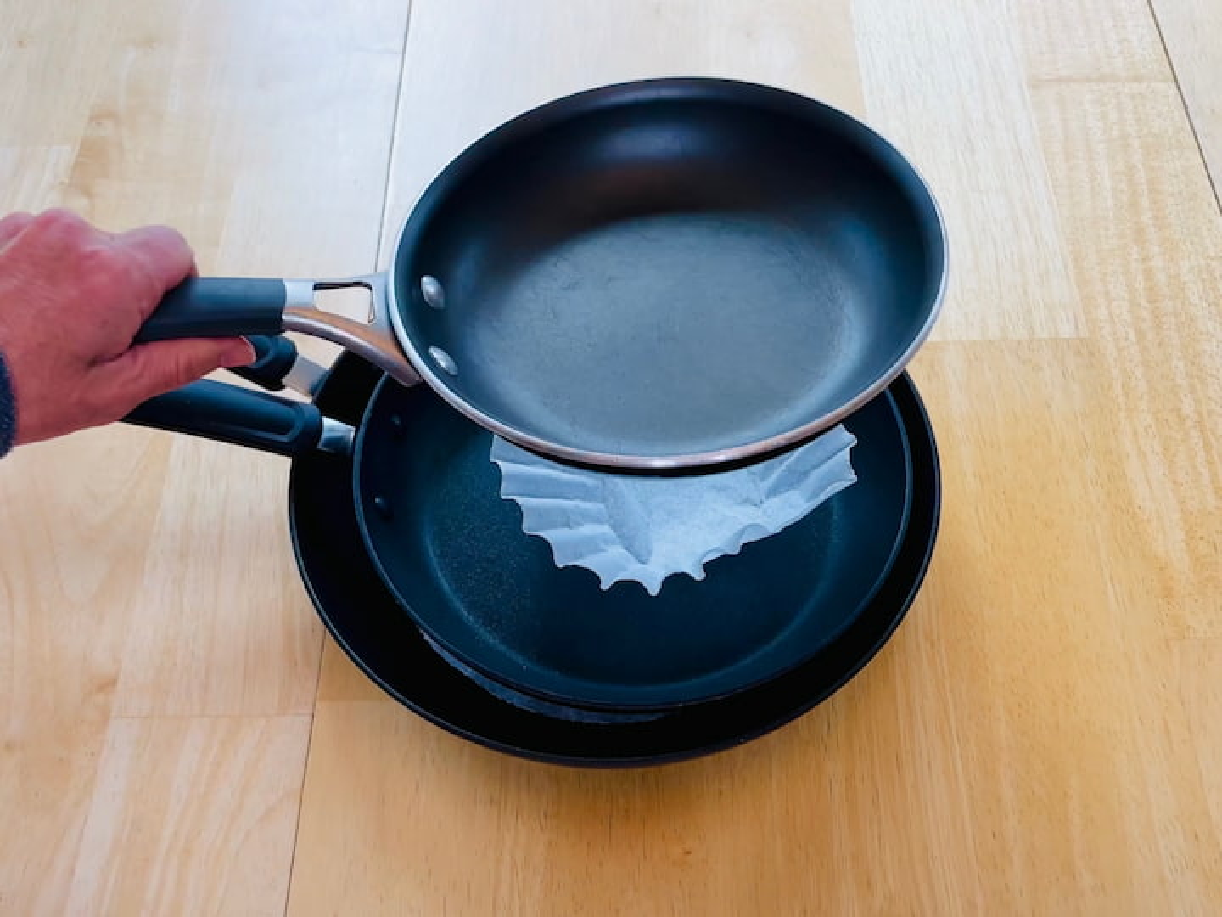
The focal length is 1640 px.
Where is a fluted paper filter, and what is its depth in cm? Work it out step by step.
Position in the image: (669, 508)
Edges: (523, 522), (856, 478)
Apparent size = √((856 − 523)² + (522 − 478)²) = 336 px
Actual size ≈ 14.7 cm
Distance from the camera = focal length × actual size / apparent size = 1640 × 14.7 / 336 = 71.8 cm
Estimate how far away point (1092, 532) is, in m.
0.730
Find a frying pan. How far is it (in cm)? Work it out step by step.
Position in the image: (644, 275)
Edges: (148, 323), (942, 248)
Apparent size = √((942 − 148)² + (323 − 248)²) = 798 px
Actual size ≈ 34.0 cm
Distance from the camera = focal length × actual size / apparent size = 1640 × 34.0 / 798 = 69.9 cm
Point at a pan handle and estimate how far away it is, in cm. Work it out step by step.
Position in the image: (279, 315)
Edges: (160, 304), (391, 328)
Apparent size = √((391 − 160)² + (328 − 304)²) = 232 px
Actual size ≈ 8.7 cm
Distance from the camera = focal length × actual size / apparent size = 1640 × 8.7 / 232 = 61.5 cm
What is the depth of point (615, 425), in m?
0.678
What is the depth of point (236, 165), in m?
0.888
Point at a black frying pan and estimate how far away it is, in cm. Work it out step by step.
Position in the image: (555, 725)
Edges: (311, 596), (881, 644)
Apparent size = √((881 − 311)² + (644 − 596)²) = 572 px
Actual size ≈ 23.3 cm
Distance from the camera = focal length × actual size / apparent size = 1640 × 23.3 / 572 = 66.8 cm
